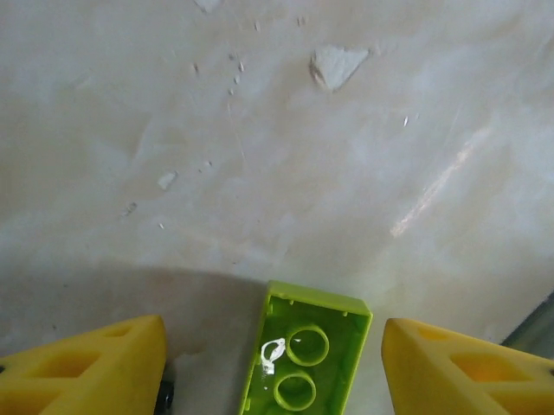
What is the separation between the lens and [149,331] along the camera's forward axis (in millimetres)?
82

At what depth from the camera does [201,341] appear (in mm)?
117

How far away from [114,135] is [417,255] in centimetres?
10.4

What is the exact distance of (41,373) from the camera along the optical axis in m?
0.066

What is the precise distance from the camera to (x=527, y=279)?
0.359 feet

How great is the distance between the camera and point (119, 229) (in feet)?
0.364

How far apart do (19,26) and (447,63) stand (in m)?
0.129

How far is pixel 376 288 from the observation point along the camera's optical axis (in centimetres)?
11.2

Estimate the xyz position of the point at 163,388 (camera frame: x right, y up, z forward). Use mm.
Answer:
(-36, -60, 113)

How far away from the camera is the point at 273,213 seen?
0.356ft

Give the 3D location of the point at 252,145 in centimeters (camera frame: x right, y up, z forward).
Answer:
(-0.6, 2.0, 10.5)

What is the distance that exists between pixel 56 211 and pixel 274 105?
7.9 centimetres

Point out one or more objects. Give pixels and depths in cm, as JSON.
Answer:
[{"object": "upside-down lime green lego", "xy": [307, 364], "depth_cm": 10.2}]

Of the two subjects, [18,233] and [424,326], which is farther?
[18,233]

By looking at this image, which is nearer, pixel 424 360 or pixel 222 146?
pixel 424 360

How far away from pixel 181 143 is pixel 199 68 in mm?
23

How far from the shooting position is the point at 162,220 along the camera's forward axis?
0.110 meters
